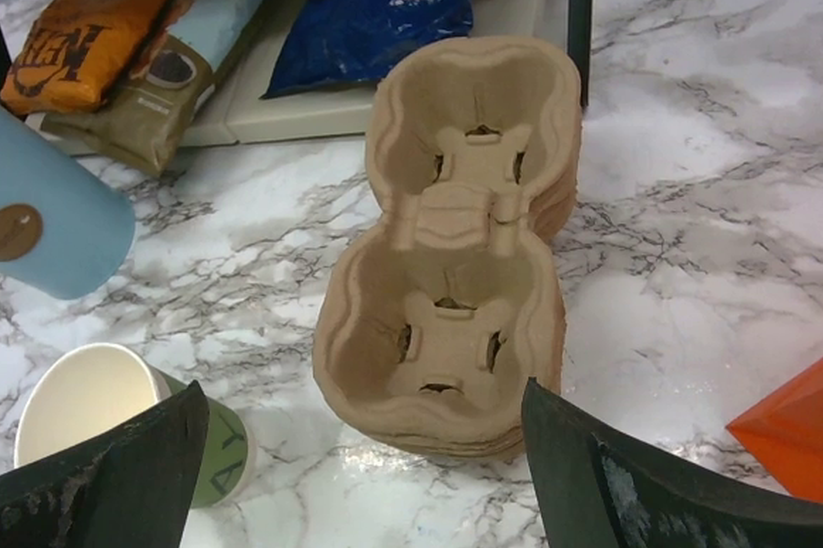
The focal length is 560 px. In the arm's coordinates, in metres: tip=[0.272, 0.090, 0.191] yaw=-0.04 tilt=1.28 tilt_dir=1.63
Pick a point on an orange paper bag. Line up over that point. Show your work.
Orange paper bag: pixel (788, 429)
Going straight down, the gripper lands at: (450, 463)
Gap right in the image: about 0.136 m
Gap up in the image: about 0.008 m
Image right, in the arm's axes = (cos(yaw), sin(yaw)) = (cos(-0.04), sin(-0.04)) = (0.999, -0.040)
Image up, in the arm's axes = (-sin(yaw), cos(yaw)) = (0.040, 0.999)
Move = gap right * image right + gap up * image up = 0.136 * (0.999, -0.040) + 0.008 * (0.040, 0.999) = (0.136, 0.003) m
Target = tip + move = (0.272, 0.090) + (0.136, 0.003) = (0.408, 0.093) m
Distance to move = sqrt(0.136^2 + 0.003^2) = 0.136 m
Already lined up (within 0.02 m)? 0.136 >= 0.02, so no
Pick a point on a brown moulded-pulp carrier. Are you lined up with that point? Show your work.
Brown moulded-pulp carrier: pixel (442, 312)
Going straight down, the gripper lands at: (450, 463)
Gap right in the image: about -0.003 m
Gap up in the image: about 0.080 m
Image right, in the arm's axes = (cos(yaw), sin(yaw)) = (cos(-0.04), sin(-0.04)) = (0.999, -0.040)
Image up, in the arm's axes = (-sin(yaw), cos(yaw)) = (0.040, 0.999)
Move = gap right * image right + gap up * image up = -0.003 * (0.999, -0.040) + 0.080 * (0.040, 0.999) = (0.000, 0.080) m
Target = tip + move = (0.272, 0.090) + (0.000, 0.080) = (0.272, 0.170) m
Distance to move = sqrt(0.000^2 + 0.080^2) = 0.080 m
Lined up (within 0.02 m)? 0.080 >= 0.02, so no
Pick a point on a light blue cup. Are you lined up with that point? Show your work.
Light blue cup: pixel (14, 207)
Going straight down, the gripper lands at: (450, 463)
Gap right in the image: about -0.279 m
Gap up in the image: about 0.180 m
Image right, in the arm's axes = (cos(yaw), sin(yaw)) = (cos(-0.04), sin(-0.04)) = (0.999, -0.040)
Image up, in the arm's axes = (-sin(yaw), cos(yaw)) = (0.040, 0.999)
Move = gap right * image right + gap up * image up = -0.279 * (0.999, -0.040) + 0.180 * (0.040, 0.999) = (-0.272, 0.191) m
Target = tip + move = (0.272, 0.090) + (-0.272, 0.191) = (0.000, 0.281) m
Distance to move = sqrt((-0.272)^2 + 0.191^2) = 0.332 m
Lined up (within 0.02 m)? 0.332 >= 0.02, so no
